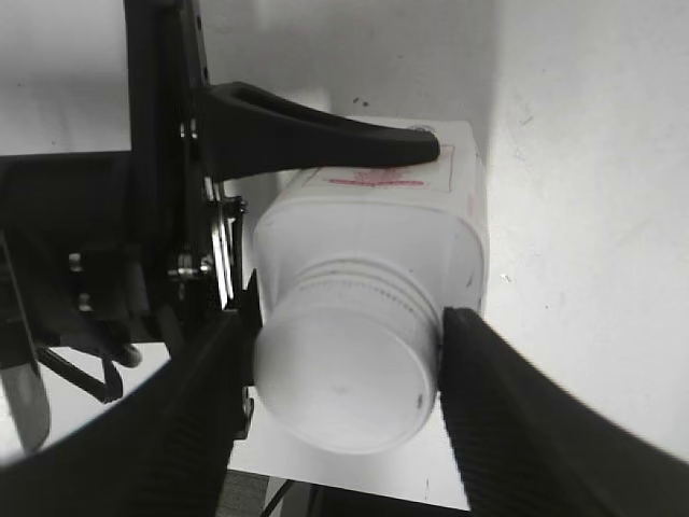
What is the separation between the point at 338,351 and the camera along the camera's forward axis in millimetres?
108

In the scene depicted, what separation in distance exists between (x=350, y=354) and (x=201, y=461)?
0.110ft

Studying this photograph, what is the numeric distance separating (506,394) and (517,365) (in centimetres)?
1.0

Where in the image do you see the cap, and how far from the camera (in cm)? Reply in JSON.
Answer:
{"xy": [350, 372], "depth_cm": 10.9}

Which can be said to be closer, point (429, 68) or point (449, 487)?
point (429, 68)

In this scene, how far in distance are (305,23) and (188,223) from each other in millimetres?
92

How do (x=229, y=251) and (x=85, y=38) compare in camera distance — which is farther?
(x=85, y=38)

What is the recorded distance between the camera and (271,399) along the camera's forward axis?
114mm

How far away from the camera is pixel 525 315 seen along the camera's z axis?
233mm

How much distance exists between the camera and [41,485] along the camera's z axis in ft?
0.201

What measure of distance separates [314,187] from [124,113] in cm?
14.1

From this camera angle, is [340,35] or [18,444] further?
[340,35]

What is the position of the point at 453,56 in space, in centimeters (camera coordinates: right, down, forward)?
(3.9, -6.6, 19.2)

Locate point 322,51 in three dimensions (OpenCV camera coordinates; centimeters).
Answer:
(-0.9, -7.2, 20.3)

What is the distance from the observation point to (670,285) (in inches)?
8.29

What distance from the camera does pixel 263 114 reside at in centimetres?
15.2

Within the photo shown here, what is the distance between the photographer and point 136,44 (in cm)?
15.2

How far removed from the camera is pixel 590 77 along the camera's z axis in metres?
0.184
